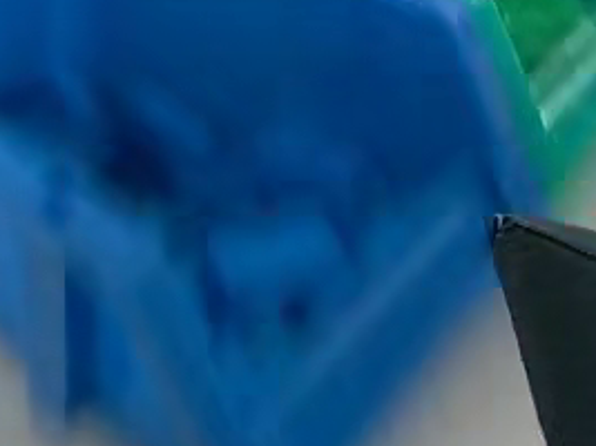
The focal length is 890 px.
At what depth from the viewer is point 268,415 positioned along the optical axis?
0.483 ft

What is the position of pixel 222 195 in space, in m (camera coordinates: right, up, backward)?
(-0.020, 0.007, -0.225)

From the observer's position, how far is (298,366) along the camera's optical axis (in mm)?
155

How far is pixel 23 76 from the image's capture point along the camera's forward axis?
0.246 m

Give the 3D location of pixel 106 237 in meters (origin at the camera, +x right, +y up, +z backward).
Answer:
(-0.030, -0.002, -0.136)

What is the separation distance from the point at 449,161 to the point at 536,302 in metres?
0.116

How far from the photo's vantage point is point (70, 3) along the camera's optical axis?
248 millimetres

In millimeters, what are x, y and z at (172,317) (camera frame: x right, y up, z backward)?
(-19, -15, -135)

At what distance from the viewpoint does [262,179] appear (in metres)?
0.224

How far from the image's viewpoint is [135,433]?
182 mm

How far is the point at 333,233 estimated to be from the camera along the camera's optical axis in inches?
8.43

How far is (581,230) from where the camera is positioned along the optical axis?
0.099 m

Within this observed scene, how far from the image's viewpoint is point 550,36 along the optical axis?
0.279 metres

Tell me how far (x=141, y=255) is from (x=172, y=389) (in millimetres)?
22
